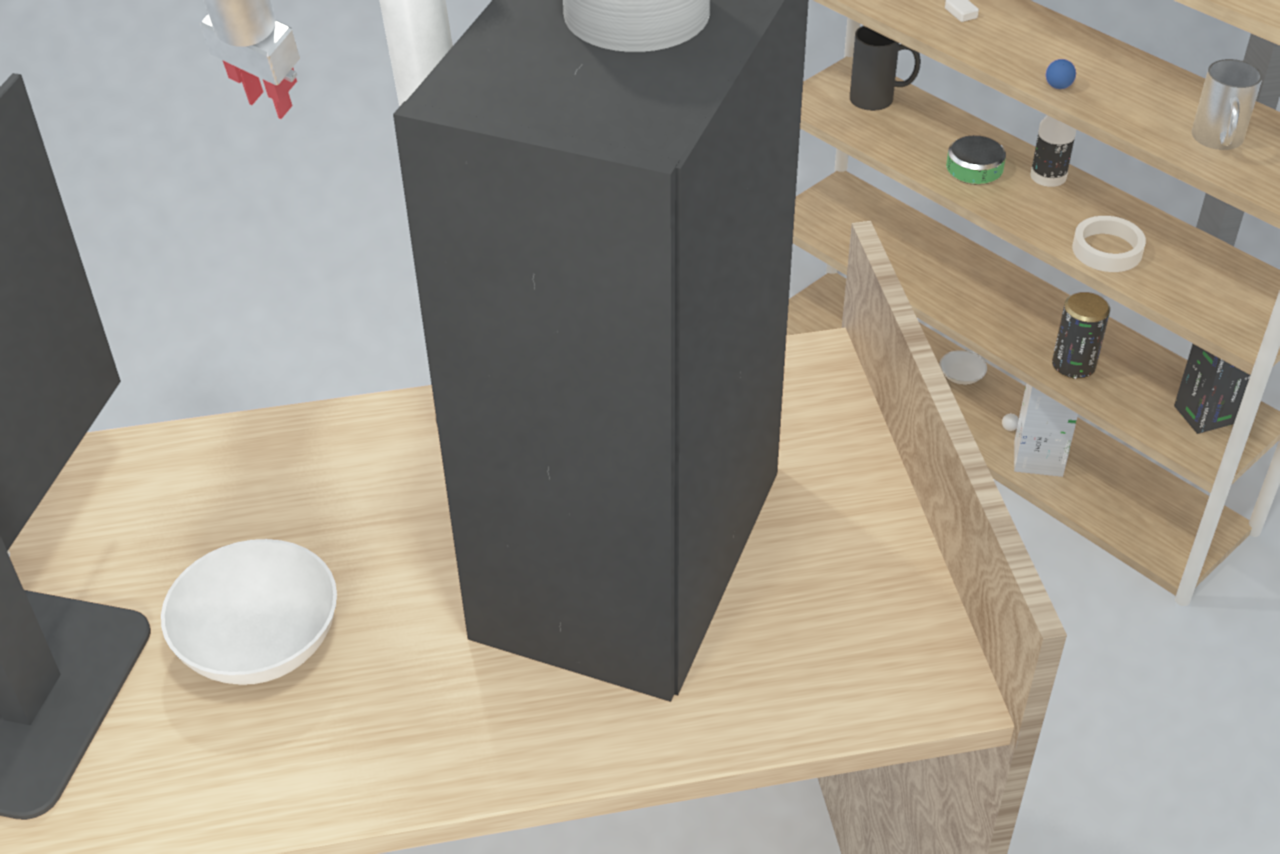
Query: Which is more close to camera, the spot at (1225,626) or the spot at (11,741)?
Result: spot at (11,741)
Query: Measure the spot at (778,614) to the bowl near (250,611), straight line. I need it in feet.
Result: 1.6
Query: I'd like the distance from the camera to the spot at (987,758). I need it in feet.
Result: 4.9
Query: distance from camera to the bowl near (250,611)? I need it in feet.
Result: 4.9
